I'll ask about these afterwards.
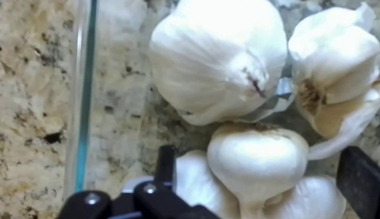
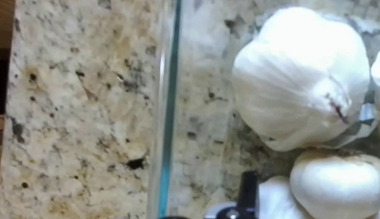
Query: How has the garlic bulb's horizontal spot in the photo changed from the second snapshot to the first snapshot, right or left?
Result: Left.
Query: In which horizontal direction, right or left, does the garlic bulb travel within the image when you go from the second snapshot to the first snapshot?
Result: Left.
